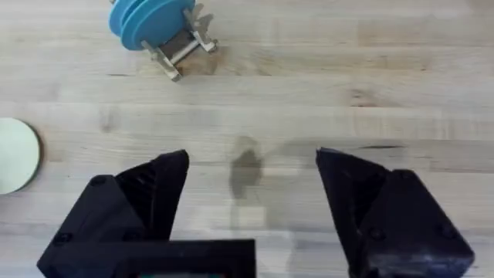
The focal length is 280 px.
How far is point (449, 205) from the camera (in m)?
0.390
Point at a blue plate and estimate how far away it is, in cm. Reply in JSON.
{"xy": [155, 22], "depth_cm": 35.0}
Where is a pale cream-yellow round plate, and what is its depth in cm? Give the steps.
Pixel: (19, 143)
Edge pixels: (20, 120), (20, 188)
Span in pixels = 188 - 120 = 68 px
Physical span ≈ 10.3 cm
Distance from the camera = focal length × physical span / span in pixels = 280 × 10.3 / 68 = 42.4 cm
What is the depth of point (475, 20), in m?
0.415
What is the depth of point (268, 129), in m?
0.415
